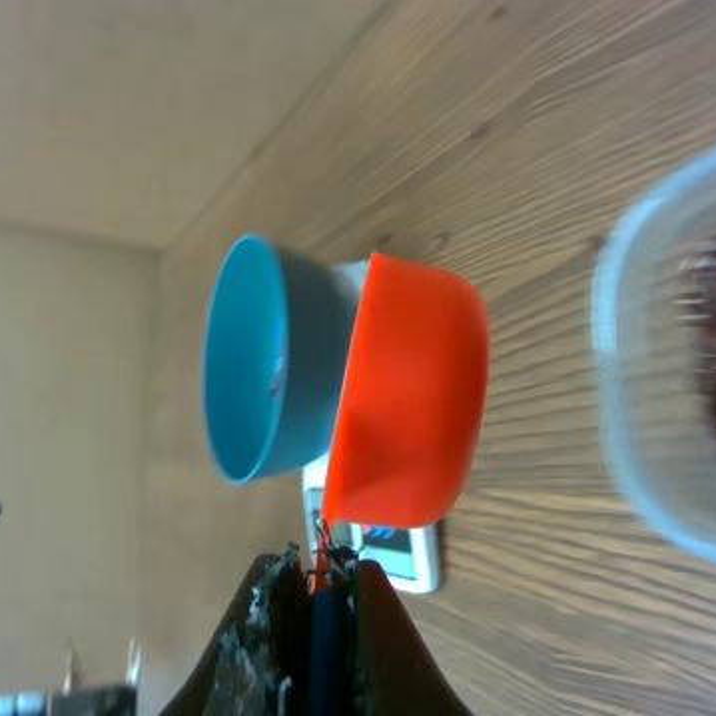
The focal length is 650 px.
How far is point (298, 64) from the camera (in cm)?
59.7
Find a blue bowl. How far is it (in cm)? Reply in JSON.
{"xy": [292, 358], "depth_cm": 36.4}
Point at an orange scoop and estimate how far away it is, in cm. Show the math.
Position in the image: (415, 377)
Endpoints: (389, 526), (436, 269)
Apparent size = sqrt((436 - 389)^2 + (526 - 269)^2) = 261 px
True size ≈ 5.7 cm
Distance = focal length * true size / apparent size = 650 * 5.7 / 261 = 14.2 cm
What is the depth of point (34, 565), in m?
1.05
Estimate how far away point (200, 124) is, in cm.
71.2
